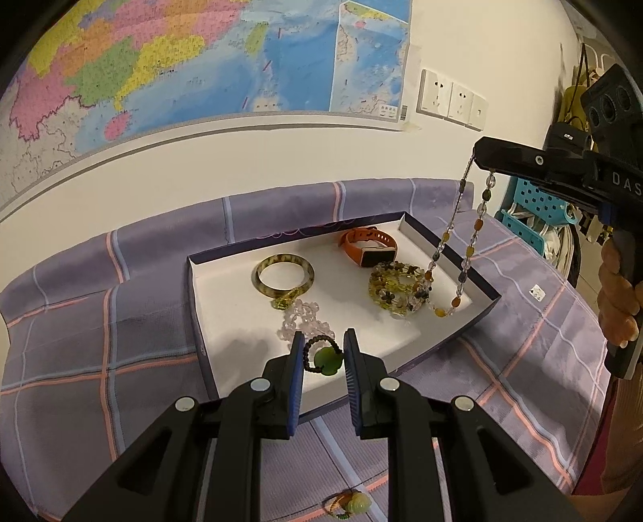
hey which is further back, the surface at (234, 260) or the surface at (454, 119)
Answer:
The surface at (454, 119)
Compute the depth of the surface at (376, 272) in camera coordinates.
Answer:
~0.262 m
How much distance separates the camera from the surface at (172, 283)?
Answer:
~0.239 m
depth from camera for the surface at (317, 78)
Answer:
~0.246 m
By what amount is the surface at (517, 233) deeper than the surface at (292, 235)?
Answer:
~0.409 m
